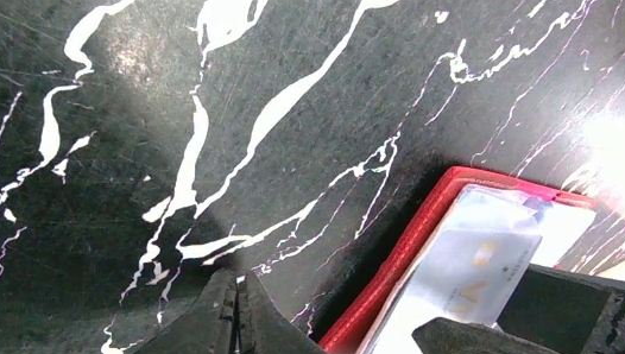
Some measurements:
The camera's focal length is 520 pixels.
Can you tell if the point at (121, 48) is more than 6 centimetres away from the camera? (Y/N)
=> Y
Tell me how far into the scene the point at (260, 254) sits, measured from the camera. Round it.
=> The point at (260, 254) sits about 15 centimetres away.
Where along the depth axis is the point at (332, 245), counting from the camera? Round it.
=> Estimated at 17 centimetres.
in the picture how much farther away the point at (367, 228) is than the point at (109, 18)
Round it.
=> Looks like 9 centimetres.
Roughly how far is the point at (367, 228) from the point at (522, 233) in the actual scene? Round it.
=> Estimated: 8 centimetres.
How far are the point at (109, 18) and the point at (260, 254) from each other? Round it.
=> roughly 8 centimetres
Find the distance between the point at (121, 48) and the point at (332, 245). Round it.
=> Around 10 centimetres, point to point.
